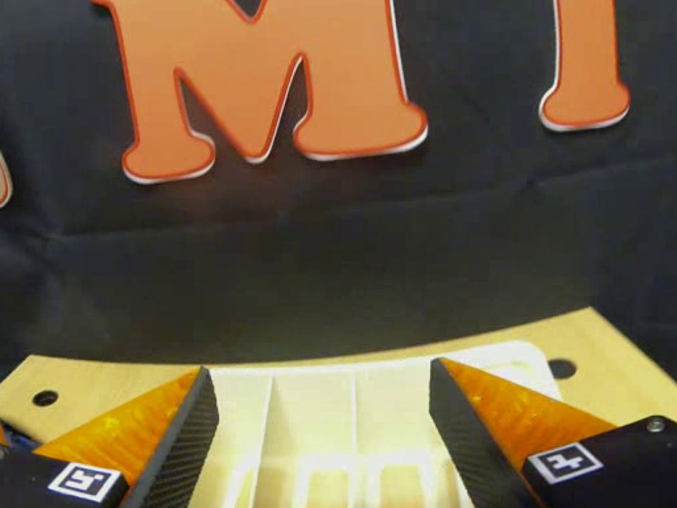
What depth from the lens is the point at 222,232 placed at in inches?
20.01

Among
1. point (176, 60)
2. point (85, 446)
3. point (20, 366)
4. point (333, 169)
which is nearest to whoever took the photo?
point (85, 446)

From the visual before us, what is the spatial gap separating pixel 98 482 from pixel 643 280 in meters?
0.79

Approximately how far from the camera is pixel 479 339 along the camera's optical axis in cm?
65.5

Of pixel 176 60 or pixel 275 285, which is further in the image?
pixel 275 285

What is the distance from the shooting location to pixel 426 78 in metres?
0.41

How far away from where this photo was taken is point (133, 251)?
52.5cm

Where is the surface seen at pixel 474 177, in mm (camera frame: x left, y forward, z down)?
(-162, 476, -97)

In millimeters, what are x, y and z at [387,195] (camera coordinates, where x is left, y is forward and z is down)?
(-57, 485, -75)

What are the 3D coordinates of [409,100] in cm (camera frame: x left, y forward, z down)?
(-7.8, 41.7, -18.0)

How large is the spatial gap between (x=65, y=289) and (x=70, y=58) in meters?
0.40

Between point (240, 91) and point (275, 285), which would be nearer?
point (240, 91)

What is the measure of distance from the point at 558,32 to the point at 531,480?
19.69 inches

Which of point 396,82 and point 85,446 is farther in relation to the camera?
point 396,82

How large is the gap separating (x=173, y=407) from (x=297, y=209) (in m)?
0.38

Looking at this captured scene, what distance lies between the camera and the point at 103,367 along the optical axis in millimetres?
688

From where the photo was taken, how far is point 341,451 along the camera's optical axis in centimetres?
45.5

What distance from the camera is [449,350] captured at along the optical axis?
0.66m

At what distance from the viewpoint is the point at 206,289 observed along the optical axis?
566mm

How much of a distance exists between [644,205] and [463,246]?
308mm

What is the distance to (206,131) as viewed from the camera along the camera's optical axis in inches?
16.78

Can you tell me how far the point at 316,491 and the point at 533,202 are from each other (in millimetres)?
476

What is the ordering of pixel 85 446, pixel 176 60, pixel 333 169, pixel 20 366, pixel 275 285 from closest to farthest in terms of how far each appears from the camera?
1. pixel 85 446
2. pixel 176 60
3. pixel 333 169
4. pixel 275 285
5. pixel 20 366
